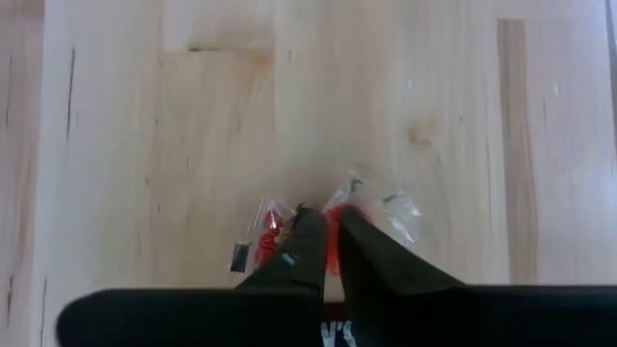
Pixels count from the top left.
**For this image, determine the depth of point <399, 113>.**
Around 12.0 centimetres.

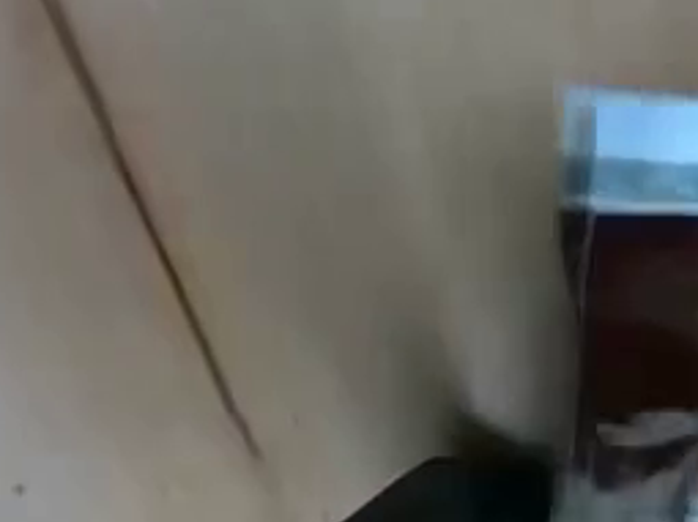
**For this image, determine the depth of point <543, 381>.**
Around 9.0 centimetres.

